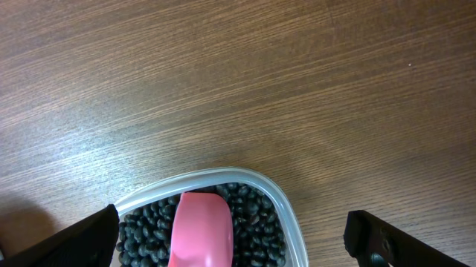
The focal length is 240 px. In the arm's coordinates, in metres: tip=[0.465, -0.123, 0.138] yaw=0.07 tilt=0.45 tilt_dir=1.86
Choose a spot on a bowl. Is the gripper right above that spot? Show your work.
Bowl: at (187, 182)
Going straight down, the gripper lands at: (247, 182)
Offset right in the image ≈ -0.043 m
Offset up in the image ≈ 0.000 m
Image right, in the arm's axes = (cos(yaw), sin(yaw)) = (cos(0.07), sin(0.07)) = (0.998, 0.070)
Image up, in the arm's axes = (-sin(yaw), cos(yaw)) = (-0.070, 0.998)
Move = offset right × image right + offset up × image up = -0.043 × (0.998, 0.070) + 0.000 × (-0.070, 0.998) = (-0.043, -0.003) m
Goal = tip + move = (0.465, -0.123) + (-0.043, -0.003) = (0.422, -0.126) m
Length of the move = √((-0.043)² + (-0.003)²) = 0.043 m
Lined up (within 0.02 m)? 0.043 ≥ 0.02, so no
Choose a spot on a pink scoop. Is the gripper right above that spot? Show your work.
Pink scoop: at (202, 229)
Going straight down, the gripper lands at: (247, 182)
Offset right in the image ≈ -0.030 m
Offset up in the image ≈ -0.032 m
Image right, in the arm's axes = (cos(yaw), sin(yaw)) = (cos(0.07), sin(0.07)) = (0.998, 0.070)
Image up, in the arm's axes = (-sin(yaw), cos(yaw)) = (-0.070, 0.998)
Move = offset right × image right + offset up × image up = -0.030 × (0.998, 0.070) + (-0.032) × (-0.070, 0.998) = (-0.028, -0.034) m
Goal = tip + move = (0.465, -0.123) + (-0.028, -0.034) = (0.437, -0.157) m
Length of the move = √((-0.028)² + (-0.034)²) = 0.044 m
Lined up (within 0.02 m)? 0.044 ≥ 0.02, so no
